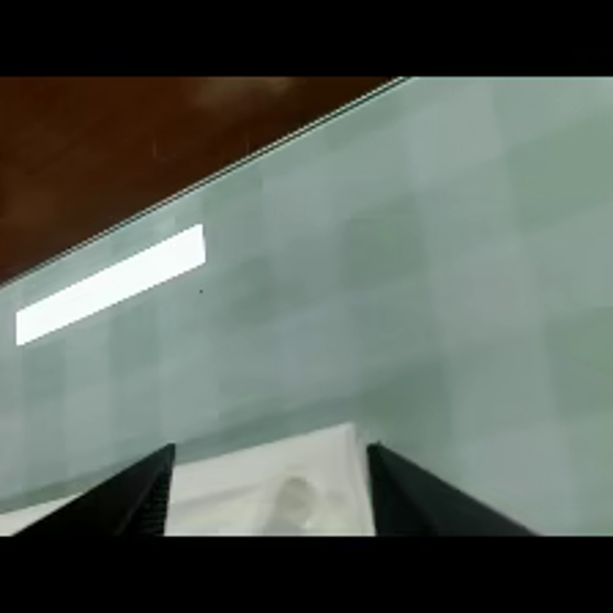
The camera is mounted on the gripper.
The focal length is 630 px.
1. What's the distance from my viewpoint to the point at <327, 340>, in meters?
Looks like 0.293 m.
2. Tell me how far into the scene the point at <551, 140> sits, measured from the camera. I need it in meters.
About 0.254 m from the camera.
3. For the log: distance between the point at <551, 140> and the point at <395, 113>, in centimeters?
Around 7.4 cm, point to point.
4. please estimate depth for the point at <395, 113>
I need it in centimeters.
It's roughly 29.7 cm from the lens.
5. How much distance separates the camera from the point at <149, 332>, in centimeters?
Its depth is about 35.7 cm.
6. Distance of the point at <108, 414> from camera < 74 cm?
Yep
